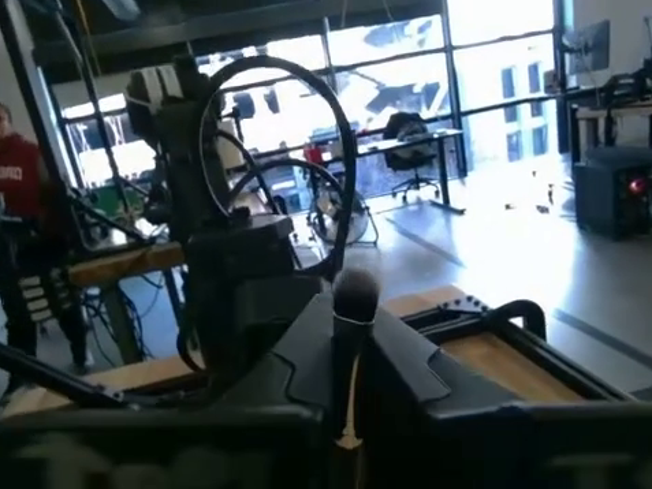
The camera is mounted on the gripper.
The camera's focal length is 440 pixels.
Looking at this photo, what's the depth of the surface at x=529, y=149? Answer: Looks like 4.66 m.
Looking at this photo, what's the depth of the surface at x=487, y=97? Answer: Looks like 4.58 m.
Looking at this photo, what's the depth of the surface at x=522, y=245? Answer: Looks like 3.22 m.
Looking at this photo, what's the depth of the surface at x=197, y=44? Answer: Looks like 4.15 m.
Looking at this photo, what's the depth of the surface at x=242, y=29? Answer: Looks like 4.14 m.
